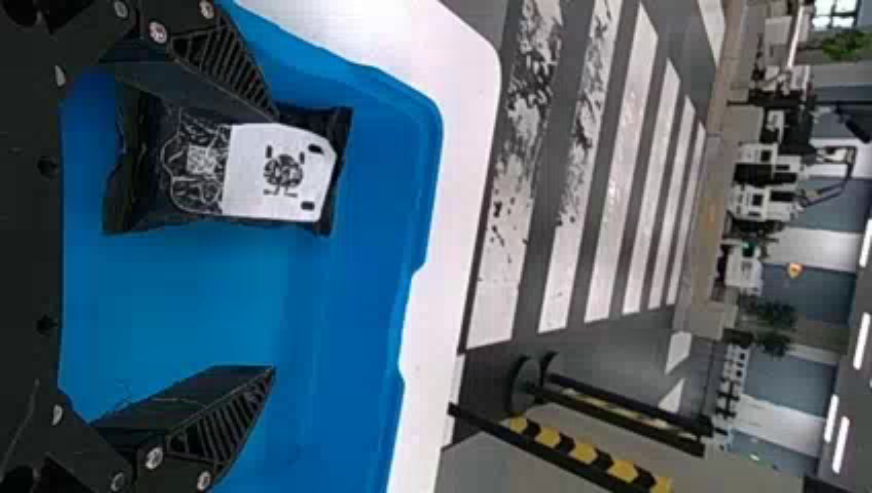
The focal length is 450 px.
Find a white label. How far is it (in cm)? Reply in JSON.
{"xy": [280, 159], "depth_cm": 25.2}
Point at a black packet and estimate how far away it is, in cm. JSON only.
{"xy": [153, 200], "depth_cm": 21.7}
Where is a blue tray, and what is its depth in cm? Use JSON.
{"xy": [194, 296], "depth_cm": 27.3}
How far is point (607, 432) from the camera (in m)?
2.386
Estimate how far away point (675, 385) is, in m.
6.719
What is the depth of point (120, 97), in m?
0.214
